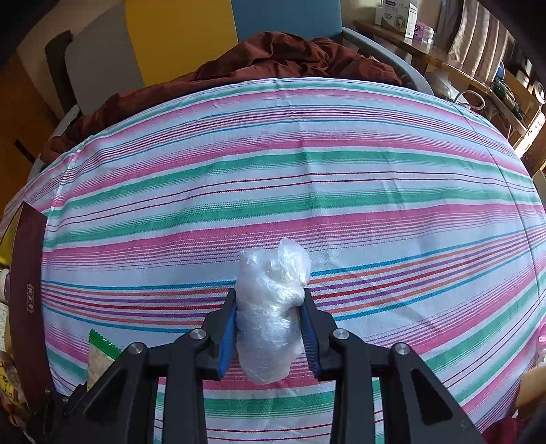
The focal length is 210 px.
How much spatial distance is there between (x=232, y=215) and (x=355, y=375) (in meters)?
0.125

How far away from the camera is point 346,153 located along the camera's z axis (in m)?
0.164

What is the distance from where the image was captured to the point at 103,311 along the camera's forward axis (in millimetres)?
123

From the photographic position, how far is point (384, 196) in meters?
0.146

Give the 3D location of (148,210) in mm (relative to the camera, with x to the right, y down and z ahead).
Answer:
(-101, -23, 156)

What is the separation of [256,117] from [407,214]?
0.170m

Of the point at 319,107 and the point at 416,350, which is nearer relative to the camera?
the point at 416,350

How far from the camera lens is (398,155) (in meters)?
0.161

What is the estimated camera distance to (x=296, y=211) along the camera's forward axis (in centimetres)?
14.6

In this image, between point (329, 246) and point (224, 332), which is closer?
point (224, 332)

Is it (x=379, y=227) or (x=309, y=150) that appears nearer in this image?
(x=379, y=227)

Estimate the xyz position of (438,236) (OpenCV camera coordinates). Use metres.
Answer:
(0.137, -0.002, 0.128)

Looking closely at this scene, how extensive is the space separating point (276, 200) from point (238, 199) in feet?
0.093

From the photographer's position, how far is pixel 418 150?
16.4cm

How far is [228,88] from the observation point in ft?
0.739

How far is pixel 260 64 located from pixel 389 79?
10.45 inches

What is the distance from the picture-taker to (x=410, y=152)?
16.3cm
